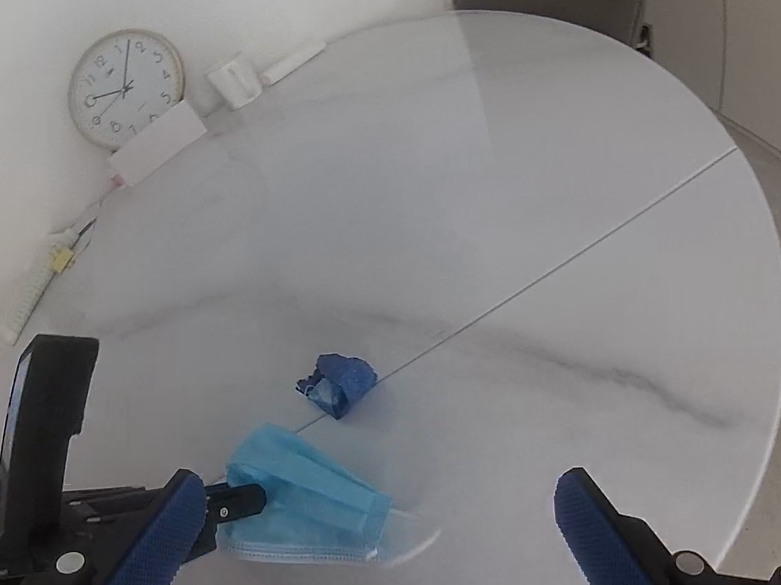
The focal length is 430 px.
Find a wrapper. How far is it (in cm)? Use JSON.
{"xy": [336, 382], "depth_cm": 26.3}
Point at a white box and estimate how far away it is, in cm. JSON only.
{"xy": [159, 141], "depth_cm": 65.4}
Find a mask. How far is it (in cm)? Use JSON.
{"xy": [310, 492], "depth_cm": 22.9}
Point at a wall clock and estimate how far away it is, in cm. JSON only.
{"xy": [125, 88], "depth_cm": 59.9}
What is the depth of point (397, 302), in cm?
30.5
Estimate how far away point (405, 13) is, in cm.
75.0
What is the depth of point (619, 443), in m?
0.20
